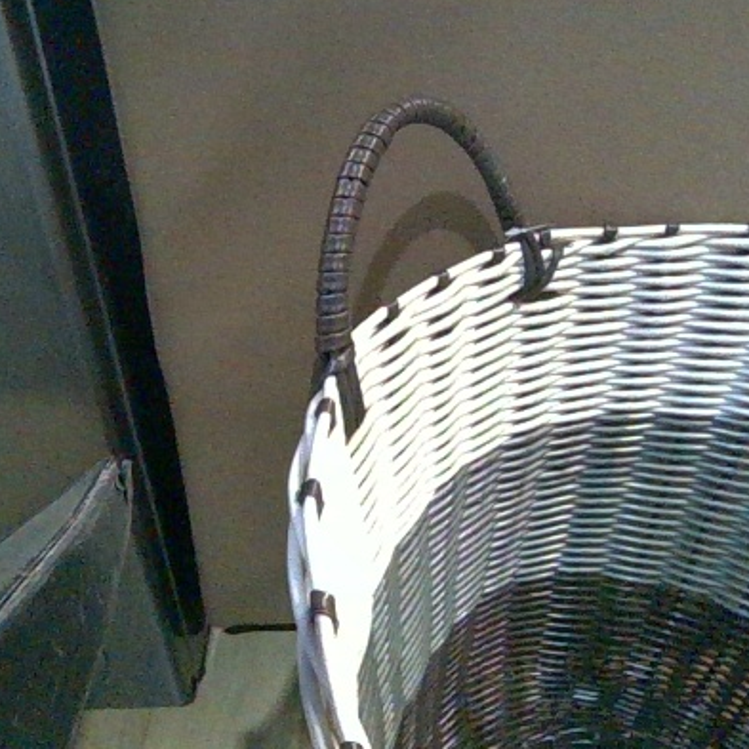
- How far forward until the jaws are level with the dark handle (centimeters)? Tell me briefly.
- About 22.5 cm.
- What is the remaining forward travel for the fingers to reach the woven basket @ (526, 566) (centimeters)? Tell me briefly.
- 26.3 cm or so.
- Need to know: does aligning with the woven basket require a leftward move of the jaws? True or false?
- false
- Sideways, where's the dark handle compared to the fingertips (centimeters)? Tell me briefly.
- 1.9 cm to the right or so.
- wrist camera vertical offset from the tool axis to the woven basket
I need it in centimeters. Answer in a sentence.
- The woven basket is 32.6 cm down.
